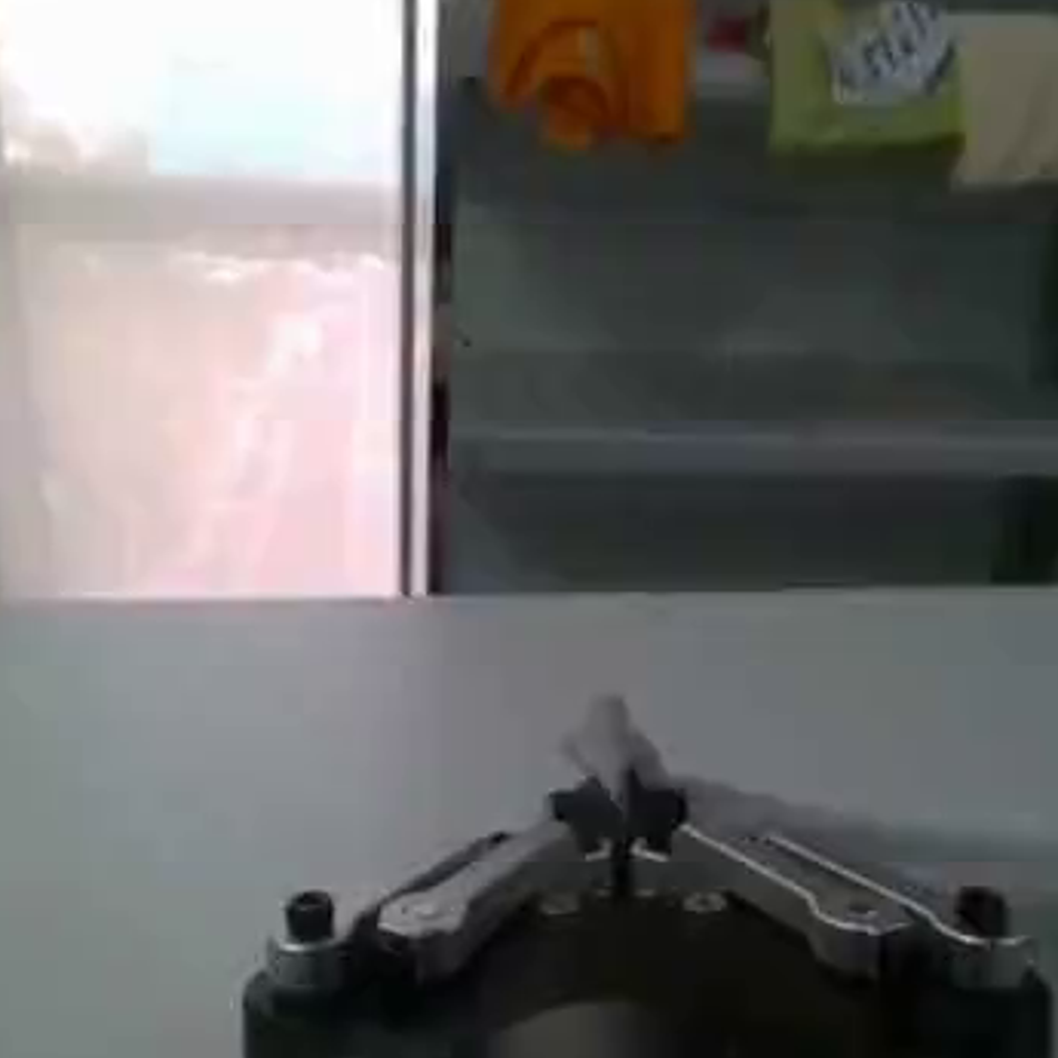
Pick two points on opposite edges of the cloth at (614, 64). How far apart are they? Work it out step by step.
Real size ≈ 18.3 cm
Endpoints: (489, 64), (691, 64)
Apparent size = 691 − 489 = 202 px
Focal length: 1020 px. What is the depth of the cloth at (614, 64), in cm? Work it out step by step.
Depth = focal length × real size ÷ apparent size = 1020 × 18.3 ÷ 202 = 92.4 cm
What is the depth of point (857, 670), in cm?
44.5
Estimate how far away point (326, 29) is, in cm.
135.9
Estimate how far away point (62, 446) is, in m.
1.538
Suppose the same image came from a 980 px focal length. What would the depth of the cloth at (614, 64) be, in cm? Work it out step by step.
Depth = focal length × real size ÷ apparent size = 980 × 18.3 ÷ 202 = 88.8 cm
